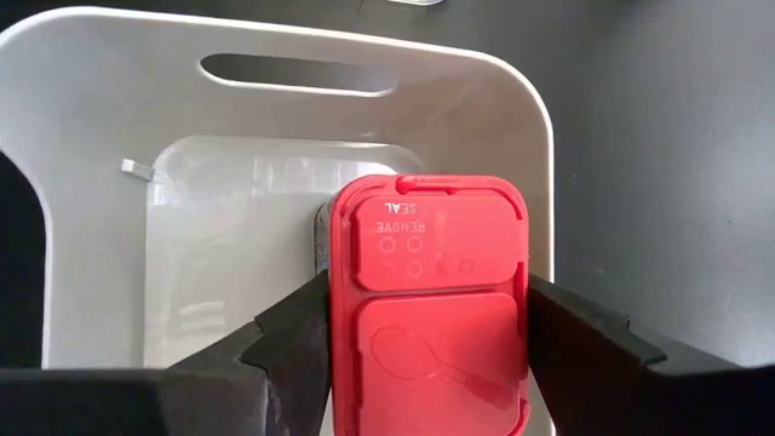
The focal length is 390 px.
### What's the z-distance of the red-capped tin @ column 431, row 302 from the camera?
89 mm

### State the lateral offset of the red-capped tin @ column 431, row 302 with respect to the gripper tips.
left: 3 mm

